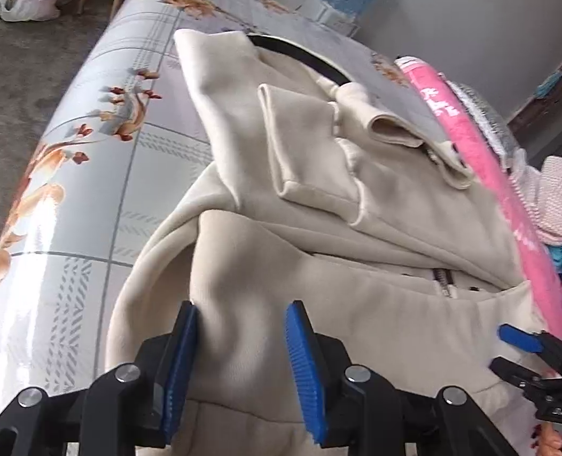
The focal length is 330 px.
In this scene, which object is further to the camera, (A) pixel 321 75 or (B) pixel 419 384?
(A) pixel 321 75

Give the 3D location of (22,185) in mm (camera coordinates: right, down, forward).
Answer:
(-153, -27, 151)

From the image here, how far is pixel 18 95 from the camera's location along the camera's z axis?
64.4 cm

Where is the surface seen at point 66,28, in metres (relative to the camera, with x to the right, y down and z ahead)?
(-0.788, -0.785, 0.885)

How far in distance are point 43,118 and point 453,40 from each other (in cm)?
247.9

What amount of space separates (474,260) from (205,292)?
285 millimetres

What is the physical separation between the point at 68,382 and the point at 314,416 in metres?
0.094

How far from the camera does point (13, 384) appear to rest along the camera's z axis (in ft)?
0.284

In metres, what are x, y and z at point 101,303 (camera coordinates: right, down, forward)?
(-0.075, 0.032, 0.121)

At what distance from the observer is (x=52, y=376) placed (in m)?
0.095

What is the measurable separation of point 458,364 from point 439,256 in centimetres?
9.6

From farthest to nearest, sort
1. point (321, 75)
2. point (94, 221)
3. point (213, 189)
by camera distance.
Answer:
point (321, 75)
point (213, 189)
point (94, 221)

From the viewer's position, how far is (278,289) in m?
0.149

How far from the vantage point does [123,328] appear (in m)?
0.110

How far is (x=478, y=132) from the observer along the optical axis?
655 mm

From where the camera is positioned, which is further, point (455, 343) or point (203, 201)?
point (455, 343)

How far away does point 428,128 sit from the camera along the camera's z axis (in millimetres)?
537

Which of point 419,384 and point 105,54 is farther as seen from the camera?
point 105,54

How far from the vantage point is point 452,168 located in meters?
0.366

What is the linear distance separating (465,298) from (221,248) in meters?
0.251

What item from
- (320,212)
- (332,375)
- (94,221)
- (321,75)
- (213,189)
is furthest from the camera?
(321,75)

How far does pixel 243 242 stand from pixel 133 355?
0.067 metres

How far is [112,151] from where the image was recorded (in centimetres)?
16.3
